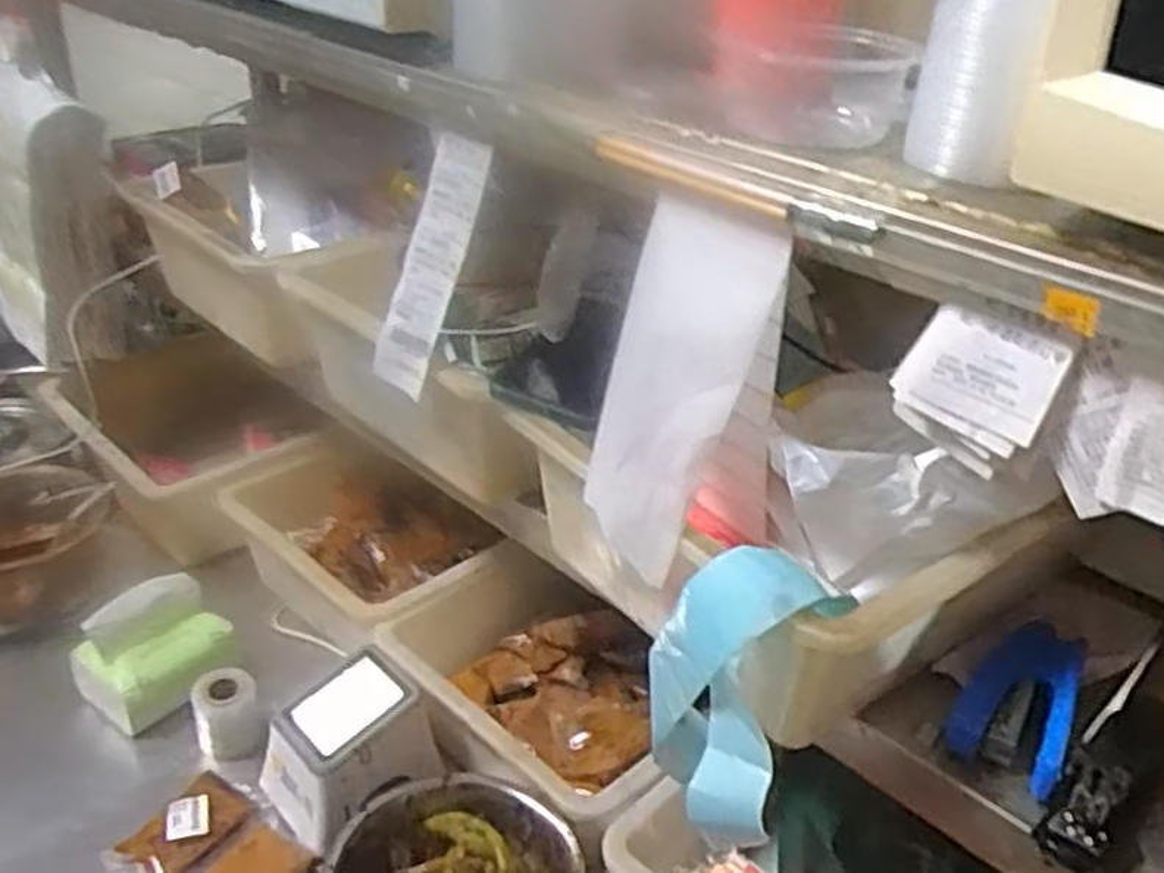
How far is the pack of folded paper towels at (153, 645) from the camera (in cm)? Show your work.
Edges: (78, 692), (202, 591)
True size: about 14.7 cm
Size in pixels = sqrt((202 - 78)^2 + (692 - 591)^2) = 160 px
Focal length: about 1010 px
Depth = focal length * true size / size in pixels = 1010 * 14.7 / 160 = 92.8 cm
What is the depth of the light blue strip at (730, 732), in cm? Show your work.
Edges: (788, 554), (689, 820)
True size: about 14.5 cm
Size in pixels = sqrt((788 - 689)^2 + (820 - 554)^2) = 284 px
Depth = focal length * true size / size in pixels = 1010 * 14.5 / 284 = 51.6 cm
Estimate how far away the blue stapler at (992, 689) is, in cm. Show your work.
Edges: (1041, 620), (965, 759)
True size: about 8.8 cm
Size in pixels = sqrt((1041 - 965)^2 + (759 - 620)^2) = 158 px
Depth = focal length * true size / size in pixels = 1010 * 8.8 / 158 = 56.3 cm
